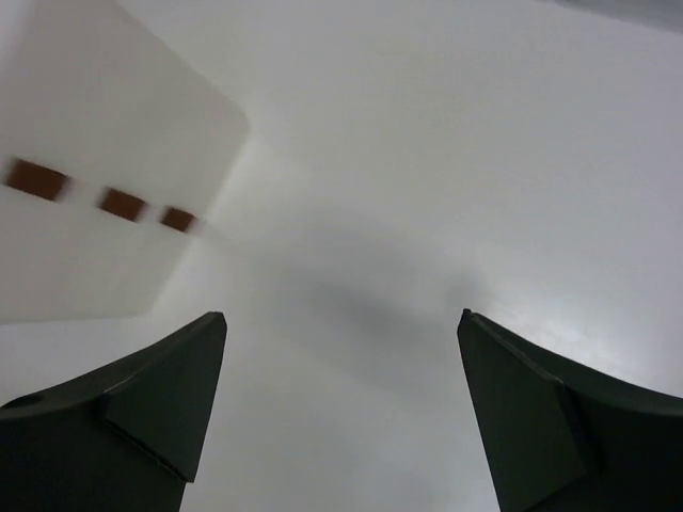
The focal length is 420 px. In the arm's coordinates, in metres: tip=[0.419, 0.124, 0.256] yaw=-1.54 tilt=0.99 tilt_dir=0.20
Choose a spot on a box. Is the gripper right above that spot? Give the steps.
Box: at (96, 139)
Spot straight below the gripper: (414, 312)
Gap right in the picture ≈ -0.221 m
Gap up in the picture ≈ 0.134 m
Picture right, in the arm's axes = (cos(yaw), sin(yaw)) = (cos(-1.54), sin(-1.54)) = (0.031, -1.000)
Picture up, in the arm's axes = (-sin(yaw), cos(yaw)) = (1.000, 0.031)
Move = gap right · picture right + gap up · picture up = -0.221 · (0.031, -1.000) + 0.134 · (1.000, 0.031) = (0.127, 0.225) m
New position = tip + move = (0.419, 0.124) + (0.127, 0.225) = (0.546, 0.349) m
Length of the move = √(0.127² + 0.225²) = 0.258 m
Lined up (within 0.02 m)? 0.258 ≥ 0.02, so no
